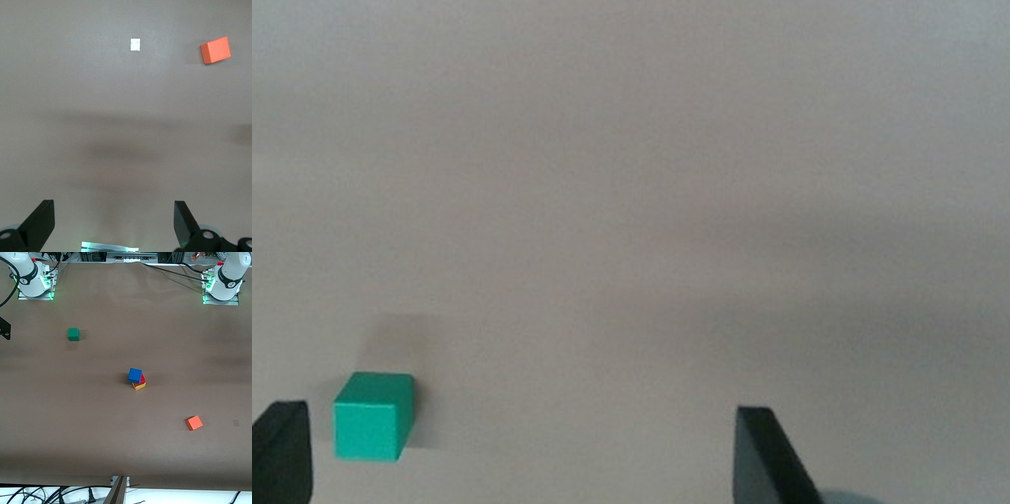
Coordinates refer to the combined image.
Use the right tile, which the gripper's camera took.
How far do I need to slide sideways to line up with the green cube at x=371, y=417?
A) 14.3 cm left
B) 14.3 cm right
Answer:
A) 14.3 cm left
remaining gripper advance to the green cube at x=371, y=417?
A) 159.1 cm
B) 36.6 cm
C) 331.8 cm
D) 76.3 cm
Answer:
B) 36.6 cm
